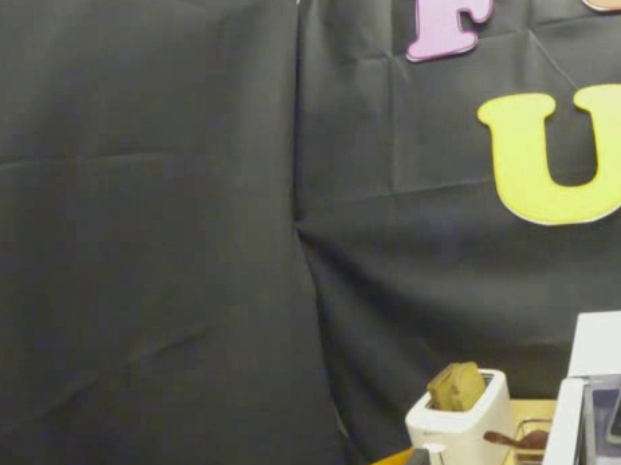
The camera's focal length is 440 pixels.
From the lens, point column 217, row 247 is about 921 mm away.
The camera's distance to point column 169, row 346 comes out to 797 mm.
The camera's distance to point column 212, row 192 comes out to 926 mm.
The distance from the camera to point column 612, row 11 is 668 mm.
Point column 550, row 231 is at a depth of 777 mm.
